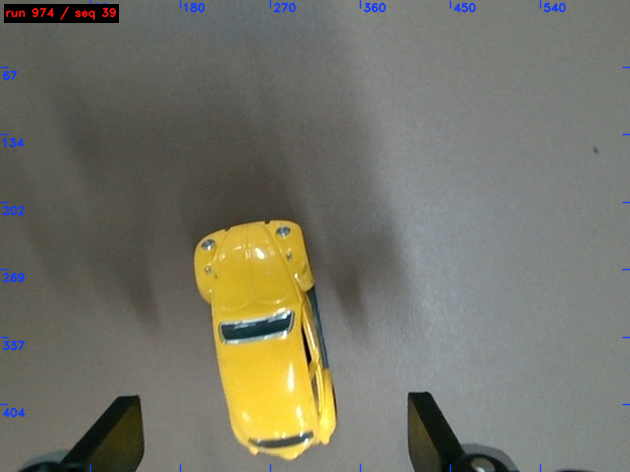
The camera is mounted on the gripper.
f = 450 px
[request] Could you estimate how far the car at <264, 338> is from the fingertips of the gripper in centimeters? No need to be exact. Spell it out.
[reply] two centimetres
